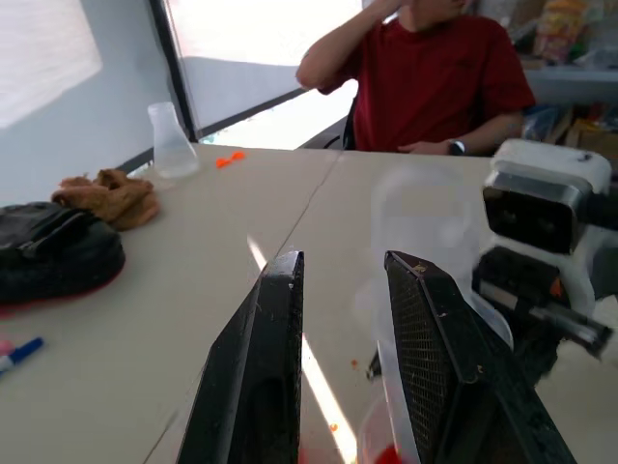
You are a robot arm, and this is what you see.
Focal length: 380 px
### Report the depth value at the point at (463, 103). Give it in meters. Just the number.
0.96

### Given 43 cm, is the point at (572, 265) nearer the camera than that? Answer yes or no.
yes

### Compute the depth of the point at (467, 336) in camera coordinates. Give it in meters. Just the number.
0.06

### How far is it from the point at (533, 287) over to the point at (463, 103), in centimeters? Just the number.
91

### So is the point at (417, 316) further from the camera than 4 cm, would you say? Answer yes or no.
yes

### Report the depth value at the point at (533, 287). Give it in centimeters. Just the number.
18

